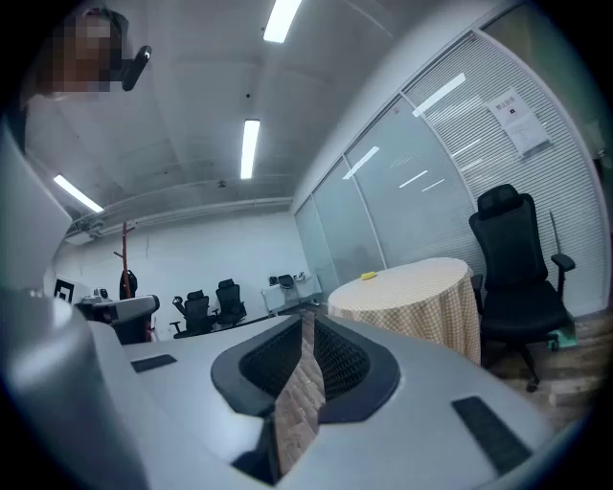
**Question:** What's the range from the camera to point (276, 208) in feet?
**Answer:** ~12.0 ft.

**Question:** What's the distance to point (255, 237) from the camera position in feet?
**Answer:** ~10.8 ft.

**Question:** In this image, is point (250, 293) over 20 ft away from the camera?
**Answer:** Nope.

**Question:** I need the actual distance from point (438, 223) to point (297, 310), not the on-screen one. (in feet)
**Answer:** ~10.1 ft.

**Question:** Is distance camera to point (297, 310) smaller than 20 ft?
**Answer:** Yep.

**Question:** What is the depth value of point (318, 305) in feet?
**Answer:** ~10.3 ft.

